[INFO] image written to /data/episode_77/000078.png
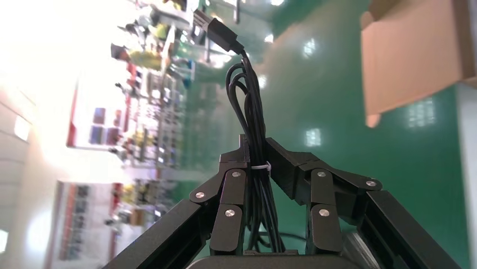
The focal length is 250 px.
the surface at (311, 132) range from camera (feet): 2.6
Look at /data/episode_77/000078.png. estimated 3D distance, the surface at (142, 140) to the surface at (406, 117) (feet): 15.9
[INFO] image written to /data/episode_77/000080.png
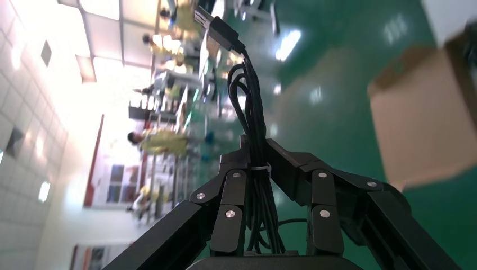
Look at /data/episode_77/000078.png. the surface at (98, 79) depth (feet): 16.1
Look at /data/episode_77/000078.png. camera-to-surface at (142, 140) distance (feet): 15.7
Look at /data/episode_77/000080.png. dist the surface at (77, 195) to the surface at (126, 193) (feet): 2.8
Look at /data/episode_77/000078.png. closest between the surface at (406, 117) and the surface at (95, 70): surface at (406, 117)
